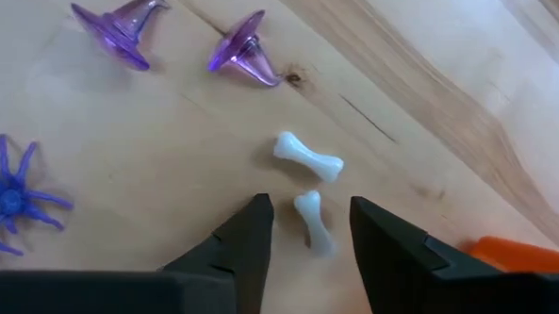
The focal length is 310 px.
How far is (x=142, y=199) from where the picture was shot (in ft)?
0.32

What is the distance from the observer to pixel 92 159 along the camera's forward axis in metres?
0.09

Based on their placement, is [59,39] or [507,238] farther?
[507,238]

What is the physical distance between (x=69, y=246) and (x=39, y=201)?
1.6 centimetres

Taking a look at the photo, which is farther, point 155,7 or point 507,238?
point 507,238

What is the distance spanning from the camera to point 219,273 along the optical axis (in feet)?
0.19

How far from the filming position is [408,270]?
0.07 meters

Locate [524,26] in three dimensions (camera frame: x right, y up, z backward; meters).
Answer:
(0.097, 0.051, -0.117)

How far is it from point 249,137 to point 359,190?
0.149ft

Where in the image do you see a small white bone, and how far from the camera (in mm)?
(310,219), 109 mm

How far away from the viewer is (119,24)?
88mm

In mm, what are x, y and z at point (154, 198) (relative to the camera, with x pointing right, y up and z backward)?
(-40, -13, -98)

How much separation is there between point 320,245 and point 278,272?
18 millimetres

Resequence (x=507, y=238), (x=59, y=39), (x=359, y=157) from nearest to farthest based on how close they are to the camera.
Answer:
1. (x=59, y=39)
2. (x=359, y=157)
3. (x=507, y=238)

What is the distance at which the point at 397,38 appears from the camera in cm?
10.7

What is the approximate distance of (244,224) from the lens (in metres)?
0.08

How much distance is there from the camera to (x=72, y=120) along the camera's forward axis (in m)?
0.09

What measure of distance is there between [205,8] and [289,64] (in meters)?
0.03
